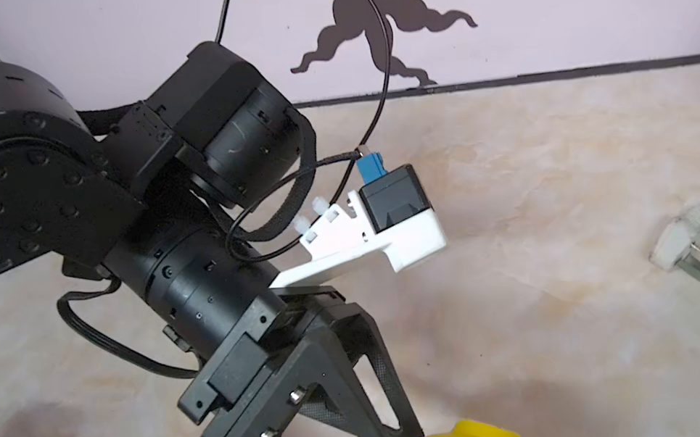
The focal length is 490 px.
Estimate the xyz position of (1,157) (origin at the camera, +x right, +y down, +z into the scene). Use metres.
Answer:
(-0.127, -0.020, 0.218)

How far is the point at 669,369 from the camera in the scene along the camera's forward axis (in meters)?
0.293

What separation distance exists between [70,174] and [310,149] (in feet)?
0.375

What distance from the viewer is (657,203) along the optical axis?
0.376m

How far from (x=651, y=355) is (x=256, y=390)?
26.5 cm

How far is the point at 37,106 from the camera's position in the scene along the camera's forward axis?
22.8 centimetres

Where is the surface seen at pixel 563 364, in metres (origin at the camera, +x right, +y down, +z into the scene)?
(0.156, 0.099, 0.328)

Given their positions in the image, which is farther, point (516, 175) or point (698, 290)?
point (516, 175)

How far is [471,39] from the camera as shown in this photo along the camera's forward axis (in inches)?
22.79

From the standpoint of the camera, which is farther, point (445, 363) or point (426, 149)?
point (426, 149)

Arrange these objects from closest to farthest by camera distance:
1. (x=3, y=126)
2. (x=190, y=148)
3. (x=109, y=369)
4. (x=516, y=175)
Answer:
(x=3, y=126) < (x=190, y=148) < (x=516, y=175) < (x=109, y=369)

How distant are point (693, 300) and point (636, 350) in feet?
0.191

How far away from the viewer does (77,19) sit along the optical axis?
2.443 ft

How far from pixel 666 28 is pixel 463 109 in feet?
0.775

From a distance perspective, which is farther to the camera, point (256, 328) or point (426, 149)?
point (426, 149)

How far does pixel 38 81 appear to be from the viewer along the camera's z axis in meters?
0.261

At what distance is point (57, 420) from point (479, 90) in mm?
519

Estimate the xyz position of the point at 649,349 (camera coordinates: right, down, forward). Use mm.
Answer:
(213, 87, 307)

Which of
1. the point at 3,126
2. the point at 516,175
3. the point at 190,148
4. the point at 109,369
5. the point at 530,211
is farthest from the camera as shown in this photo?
the point at 109,369

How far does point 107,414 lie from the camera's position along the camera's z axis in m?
0.473

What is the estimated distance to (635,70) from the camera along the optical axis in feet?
1.695

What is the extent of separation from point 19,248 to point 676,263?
1.252 ft

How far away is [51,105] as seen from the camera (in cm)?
24.0
